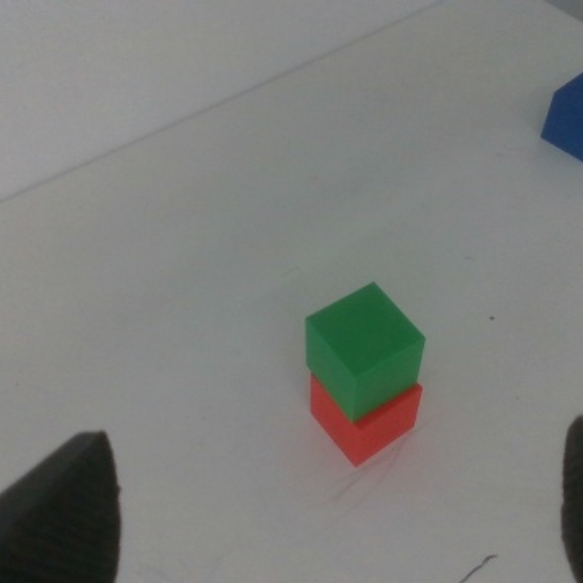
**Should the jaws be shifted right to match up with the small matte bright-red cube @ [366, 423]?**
yes

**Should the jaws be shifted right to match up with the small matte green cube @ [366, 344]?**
yes

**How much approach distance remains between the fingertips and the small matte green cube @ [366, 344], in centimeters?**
26.5 cm

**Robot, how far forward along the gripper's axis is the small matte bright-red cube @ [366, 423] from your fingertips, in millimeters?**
278 mm

